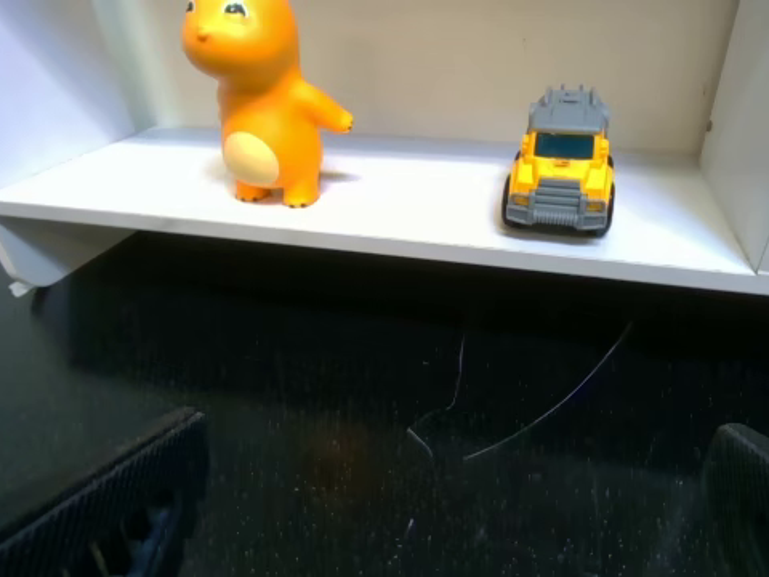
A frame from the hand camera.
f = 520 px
how wide would u say the truck at column 561, row 186 is
Tell me briefly.
The truck at column 561, row 186: about 53 mm.
How far back from the lens is the truck at column 561, row 186? Tell me briefly.
280 mm.
